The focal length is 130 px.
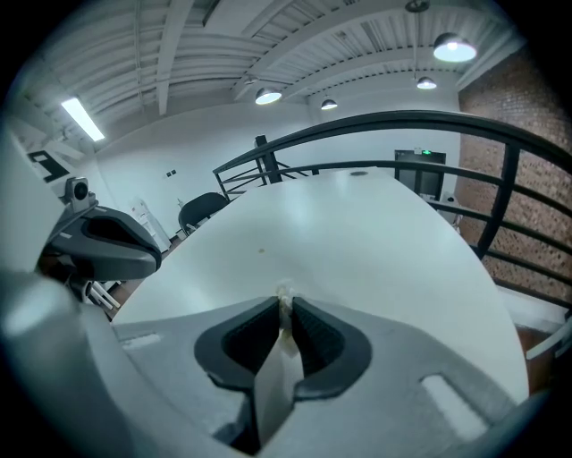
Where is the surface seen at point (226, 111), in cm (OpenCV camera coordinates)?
(-153.7, -294.4, 255.7)

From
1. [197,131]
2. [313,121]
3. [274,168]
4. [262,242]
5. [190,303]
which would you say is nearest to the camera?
[190,303]

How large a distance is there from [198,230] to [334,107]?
6074mm

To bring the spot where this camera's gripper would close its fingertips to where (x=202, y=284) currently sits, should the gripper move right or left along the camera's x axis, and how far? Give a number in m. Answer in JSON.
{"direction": "left", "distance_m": 0.125}

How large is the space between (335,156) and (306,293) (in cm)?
599.4

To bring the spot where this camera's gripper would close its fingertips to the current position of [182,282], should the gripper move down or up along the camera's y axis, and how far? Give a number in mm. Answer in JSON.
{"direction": "down", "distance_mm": 40}

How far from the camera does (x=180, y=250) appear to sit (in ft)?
0.99

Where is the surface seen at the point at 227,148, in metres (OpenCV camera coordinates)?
(-1.495, -2.002, 2.870)

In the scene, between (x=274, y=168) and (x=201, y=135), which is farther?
(x=201, y=135)

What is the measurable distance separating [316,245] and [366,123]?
656mm

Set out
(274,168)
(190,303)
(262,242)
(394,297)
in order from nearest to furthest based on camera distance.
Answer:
(394,297)
(190,303)
(262,242)
(274,168)

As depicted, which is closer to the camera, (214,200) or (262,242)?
(262,242)

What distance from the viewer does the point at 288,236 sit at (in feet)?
0.75

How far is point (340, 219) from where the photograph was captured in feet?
0.75

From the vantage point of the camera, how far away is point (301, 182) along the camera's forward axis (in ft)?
1.68

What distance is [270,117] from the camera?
342.2 cm

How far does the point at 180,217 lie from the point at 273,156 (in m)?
0.87

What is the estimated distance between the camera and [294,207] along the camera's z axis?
0.33 m

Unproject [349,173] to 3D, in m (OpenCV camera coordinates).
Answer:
(0.227, -0.204, 0.453)

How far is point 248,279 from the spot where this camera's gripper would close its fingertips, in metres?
0.08

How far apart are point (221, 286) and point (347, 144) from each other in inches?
233.65

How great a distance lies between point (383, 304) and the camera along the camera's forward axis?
98 millimetres

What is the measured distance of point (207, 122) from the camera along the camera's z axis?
93.19 inches

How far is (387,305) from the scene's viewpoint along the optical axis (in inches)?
3.76

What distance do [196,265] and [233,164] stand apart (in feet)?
4.93

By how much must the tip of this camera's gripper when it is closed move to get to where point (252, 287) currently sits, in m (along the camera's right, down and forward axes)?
(-0.037, 0.019, 0.050)

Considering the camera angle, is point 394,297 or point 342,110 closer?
point 394,297
